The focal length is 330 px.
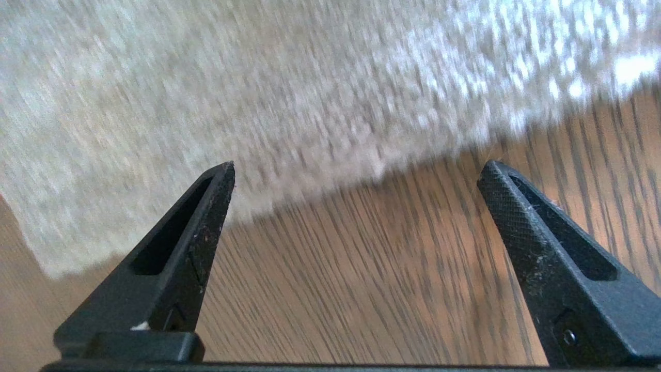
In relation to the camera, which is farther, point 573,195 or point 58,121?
point 58,121

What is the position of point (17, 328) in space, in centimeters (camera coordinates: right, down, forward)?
(-25.4, 11.4, 26.7)

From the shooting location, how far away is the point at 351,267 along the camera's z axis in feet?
0.511

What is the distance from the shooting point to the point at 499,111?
0.372 ft

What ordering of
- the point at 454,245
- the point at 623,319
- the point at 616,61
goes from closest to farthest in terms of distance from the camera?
1. the point at 623,319
2. the point at 616,61
3. the point at 454,245

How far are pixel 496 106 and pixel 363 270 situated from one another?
8.9cm

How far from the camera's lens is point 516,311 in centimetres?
13.9

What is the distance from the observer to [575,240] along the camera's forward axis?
79 mm

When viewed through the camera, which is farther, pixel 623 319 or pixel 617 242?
pixel 617 242

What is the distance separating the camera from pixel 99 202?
0.181 metres

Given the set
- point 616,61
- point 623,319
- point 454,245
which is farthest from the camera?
point 454,245

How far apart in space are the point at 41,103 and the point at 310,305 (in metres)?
0.174

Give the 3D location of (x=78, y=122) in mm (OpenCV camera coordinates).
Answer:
(-128, -33, 166)

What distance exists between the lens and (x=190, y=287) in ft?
0.265

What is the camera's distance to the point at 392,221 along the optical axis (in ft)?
0.469

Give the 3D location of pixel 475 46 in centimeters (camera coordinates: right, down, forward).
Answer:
(4.7, -4.6, 10.8)

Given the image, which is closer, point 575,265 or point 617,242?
point 575,265

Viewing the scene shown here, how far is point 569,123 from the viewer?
0.113 metres

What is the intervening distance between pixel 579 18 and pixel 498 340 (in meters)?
0.127

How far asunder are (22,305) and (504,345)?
0.332m

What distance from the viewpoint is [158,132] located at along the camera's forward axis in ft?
0.501

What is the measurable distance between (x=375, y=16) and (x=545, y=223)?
0.084 m
